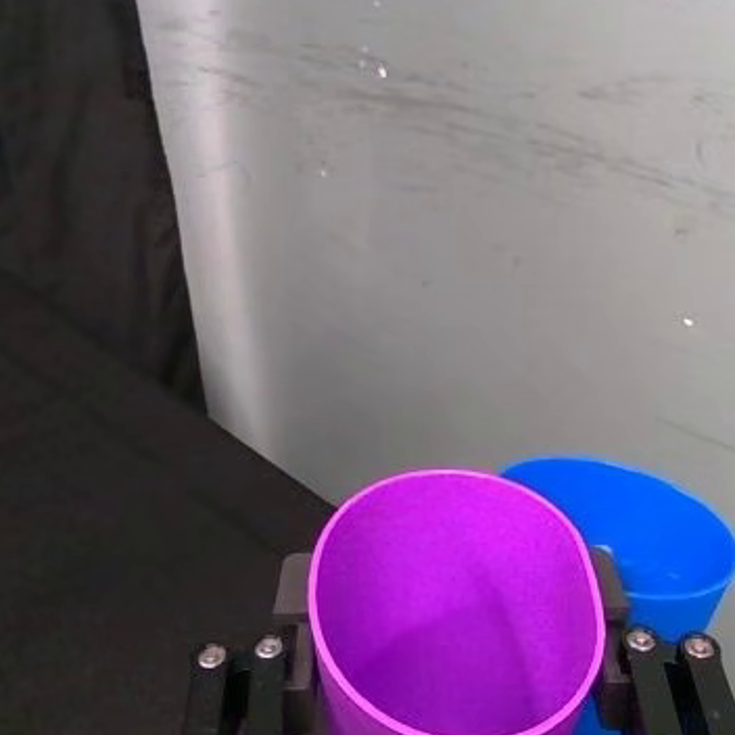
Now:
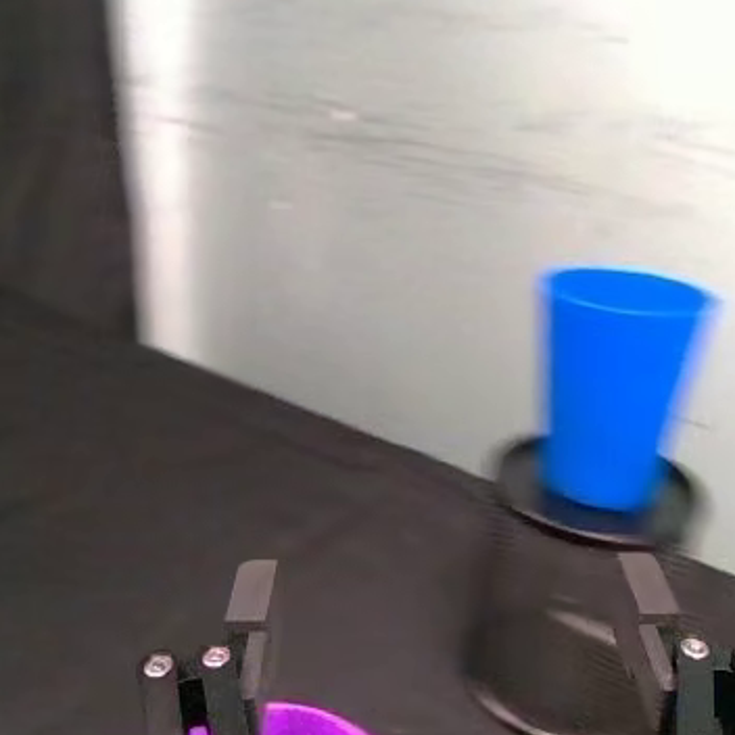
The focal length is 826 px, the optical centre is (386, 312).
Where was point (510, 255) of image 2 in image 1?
[571, 249]
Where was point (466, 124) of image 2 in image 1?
[518, 87]
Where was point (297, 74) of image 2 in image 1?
[330, 20]
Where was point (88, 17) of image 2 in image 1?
out of view
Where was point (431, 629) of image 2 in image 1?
out of view
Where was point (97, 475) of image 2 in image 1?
[19, 582]
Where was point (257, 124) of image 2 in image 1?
[293, 78]
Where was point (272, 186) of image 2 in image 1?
[312, 149]
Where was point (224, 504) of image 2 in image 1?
[146, 637]
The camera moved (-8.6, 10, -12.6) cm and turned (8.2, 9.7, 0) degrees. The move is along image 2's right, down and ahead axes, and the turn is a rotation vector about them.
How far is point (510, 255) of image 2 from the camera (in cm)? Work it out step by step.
In image 1: (571, 249)
Lens distortion: small
With the camera's turn undone = (571, 249) rotated by (-8.2, -9.7, 0) degrees = (428, 368)
Disparity in y = 368 − 255 = 113 px
Pixels from centre = 368 − 312 = 56 px
Depth = (focal length × move down − pixels from centre × move ahead) / disparity = (826 × 10 − 56 × (-12.6)) / 113 = (8260 − (-705.6)) / 113 = 8965.6 / 113 = 79.3 cm
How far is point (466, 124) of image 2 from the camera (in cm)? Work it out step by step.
In image 1: (518, 87)
Lens distortion: small
With the camera's turn undone = (518, 87) rotated by (-8.2, -9.7, 0) degrees = (375, 212)
Disparity in x = 375 − 466 = -91 px
Pixels from centre = 375 − 386 = -11 px
Depth = (focal length × move right − pixels from centre × move ahead) / disparity = (826 × (-8.6) − (-11) × (-12.6)) / (-91) = (-7103.6 − 138.6) / (-91) = -7242.2 / (-91) = 79.6 cm
